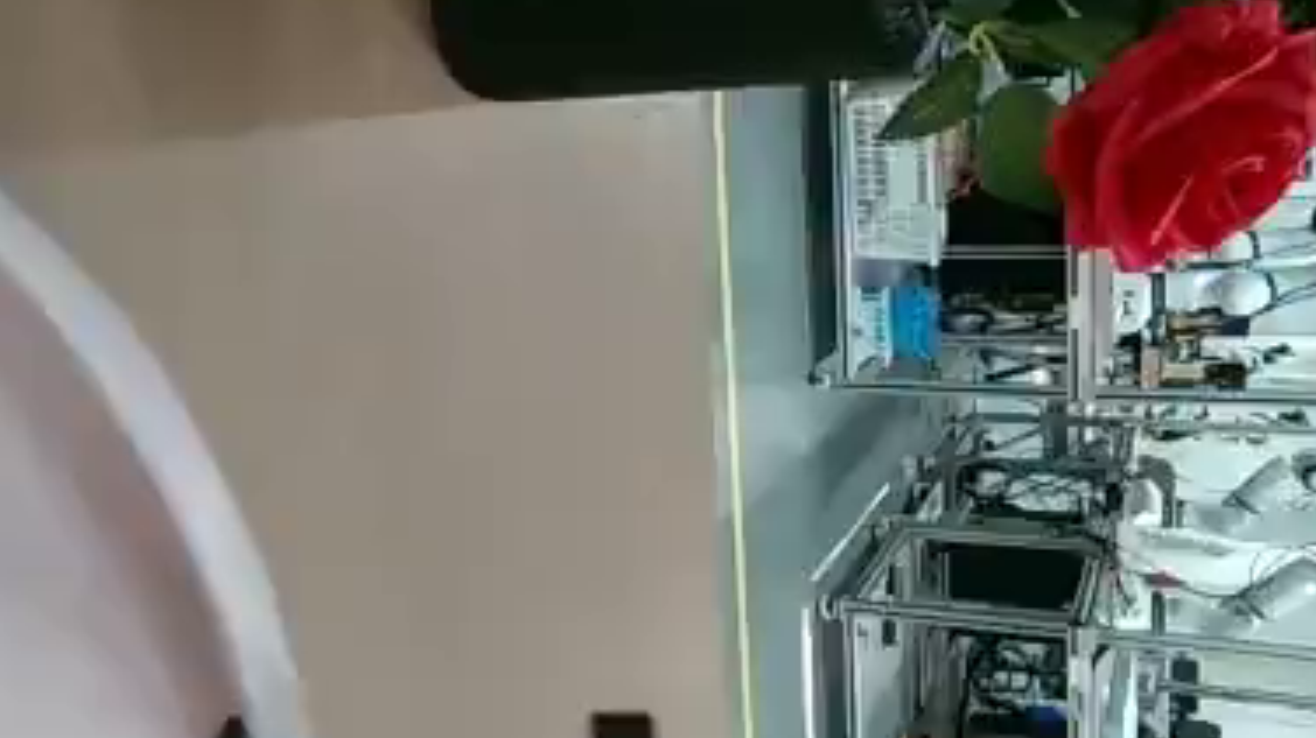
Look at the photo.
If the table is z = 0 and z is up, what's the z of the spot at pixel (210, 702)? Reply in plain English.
It's 19.4 cm up.

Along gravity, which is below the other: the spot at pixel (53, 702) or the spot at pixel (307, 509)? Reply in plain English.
The spot at pixel (307, 509) is lower.

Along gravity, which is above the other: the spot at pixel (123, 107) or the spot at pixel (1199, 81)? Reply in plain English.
The spot at pixel (1199, 81) is higher.

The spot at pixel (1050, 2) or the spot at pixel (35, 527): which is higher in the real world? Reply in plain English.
The spot at pixel (1050, 2) is higher.

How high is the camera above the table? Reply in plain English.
The camera is at 29.4 cm.

